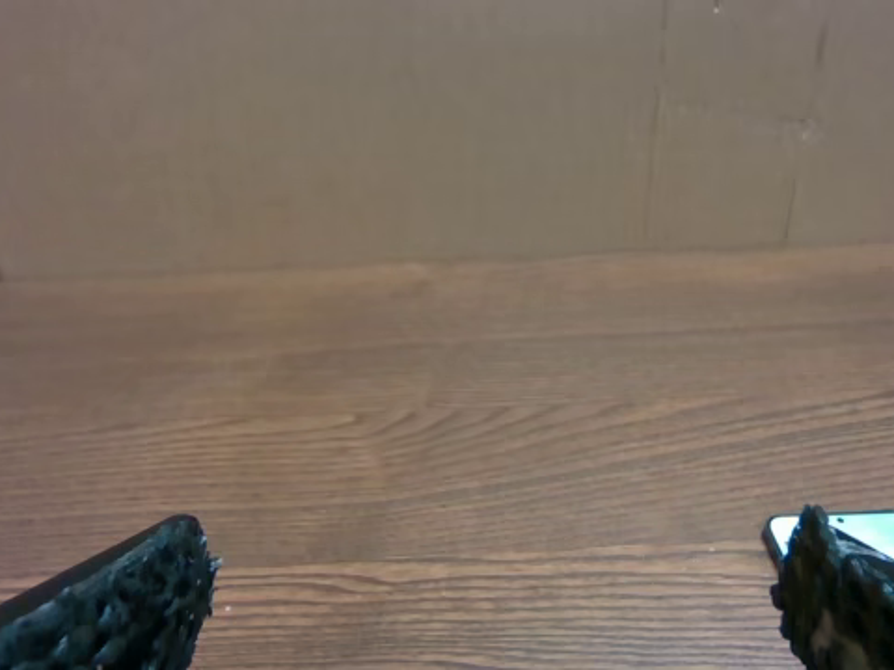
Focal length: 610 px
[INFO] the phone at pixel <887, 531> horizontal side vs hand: right
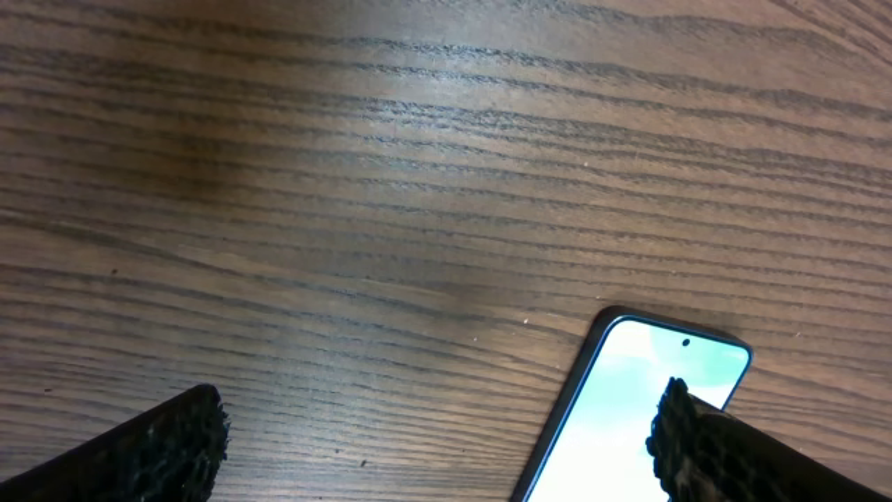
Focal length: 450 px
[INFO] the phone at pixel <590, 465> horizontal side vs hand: right
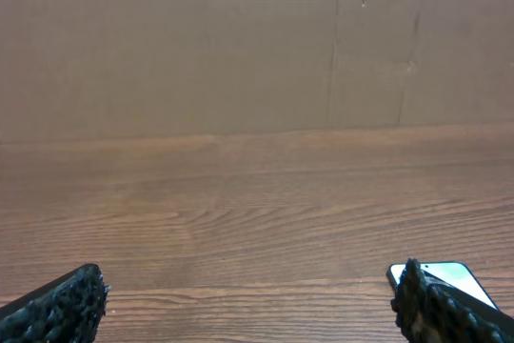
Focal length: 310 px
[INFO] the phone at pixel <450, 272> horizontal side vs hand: right
